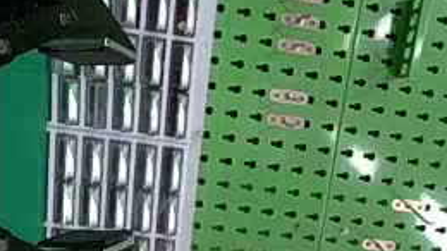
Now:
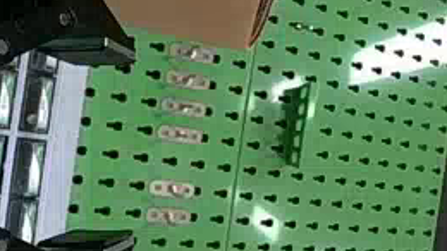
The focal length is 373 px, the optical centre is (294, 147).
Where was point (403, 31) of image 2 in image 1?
out of view
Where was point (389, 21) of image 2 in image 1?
out of view
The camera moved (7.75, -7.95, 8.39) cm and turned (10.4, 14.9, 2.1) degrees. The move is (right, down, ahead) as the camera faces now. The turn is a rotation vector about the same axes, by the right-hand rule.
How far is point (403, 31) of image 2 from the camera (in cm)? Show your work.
Same point in image 1: out of view, so can't triangulate
Estimated depth ~ 83.5 cm
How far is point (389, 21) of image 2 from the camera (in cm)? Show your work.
Same point in image 1: out of view, so can't triangulate
Estimated depth ~ 82.1 cm
